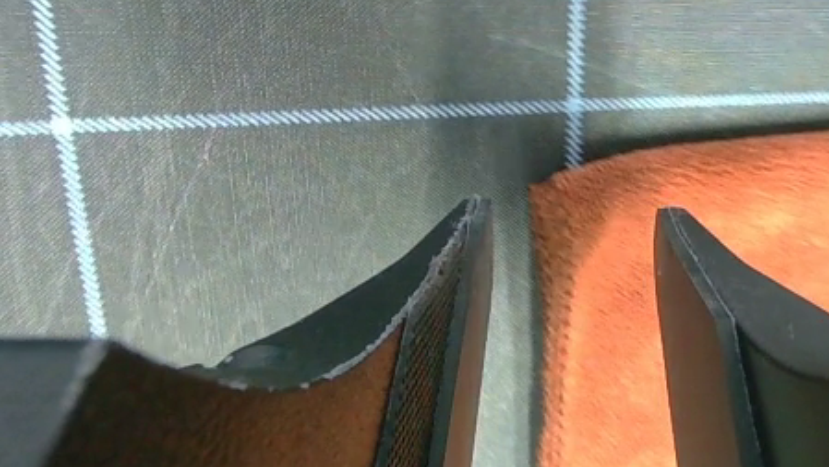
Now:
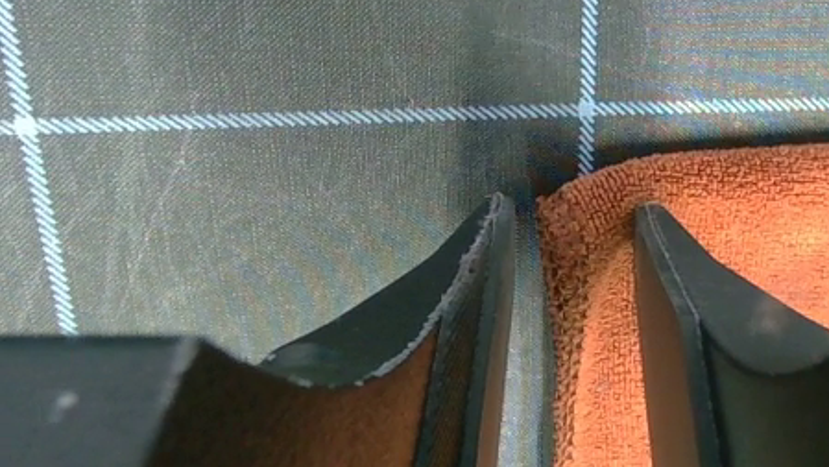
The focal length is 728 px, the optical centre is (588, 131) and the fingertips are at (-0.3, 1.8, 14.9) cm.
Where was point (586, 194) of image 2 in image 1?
[574, 184]
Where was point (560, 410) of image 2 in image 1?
[548, 380]
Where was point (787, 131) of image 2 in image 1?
[751, 123]
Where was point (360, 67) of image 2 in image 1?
[371, 69]
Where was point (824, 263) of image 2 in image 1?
[790, 242]
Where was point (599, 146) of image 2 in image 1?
[586, 139]
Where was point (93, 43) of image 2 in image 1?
[126, 48]
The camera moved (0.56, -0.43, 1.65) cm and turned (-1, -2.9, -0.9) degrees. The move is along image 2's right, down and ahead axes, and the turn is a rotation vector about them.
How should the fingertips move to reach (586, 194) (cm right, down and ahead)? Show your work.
Match in image 1: (574, 184)
Lens distortion: small
Corrected for the turn = (574, 184) rotated by (1, 2.9, 0.9) degrees = (610, 171)
Shift in x = 610 - 586 = 24 px
Pixels from centre = 610 - 588 = 22 px
Depth = (focal length * move right - pixels from centre * move ahead) / shift = (728 * 0.56 - 22 * 1.65) / 24 = (407.68 - 36.3) / 24 = 371.38 / 24 = 15.5 cm
Right of the camera = (x - centre x) * depth / focal length = (586 - 588) * 15.5 / 728 = 0.0 cm
Down from the camera = (y - centre y) * depth / focal length = (194 - 131) * 15.5 / 728 = 1.3 cm
From the fingertips = (right, down, depth) - fingertips = (0.0, 1.3, 15.5) - (-0.3, 1.8, 14.9) = (0.3, -0.5, 0.6) cm
Between the fingers? maybe
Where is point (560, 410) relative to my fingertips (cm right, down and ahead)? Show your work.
Match in image 1: (548, 380)
Lens distortion: small
Corrected for the turn = (548, 380) rotated by (1, 2.9, 0.9) degrees = (581, 365)
Shift in y = 365 - 410 = -45 px
Pixels from centre = 365 - 131 = 234 px
Depth = (focal length * move down - pixels from centre * move ahead) / shift = (728 * (-0.43) - 234 * 1.65) / (-45) = (-313.04 - 386.1) / (-45) = -699.14 / (-45) = 15.5 cm
Right of the camera = (x - centre x) * depth / focal length = (560 - 588) * 15.5 / 728 = -0.6 cm
Down from the camera = (y - centre y) * depth / focal length = (410 - 131) * 15.5 / 728 = 5.9 cm
From the fingertips = (right, down, depth) - fingertips = (-0.6, 5.9, 15.5) - (-0.3, 1.8, 14.9) = (-0.3, 4.1, 0.6) cm
Between the fingers? no
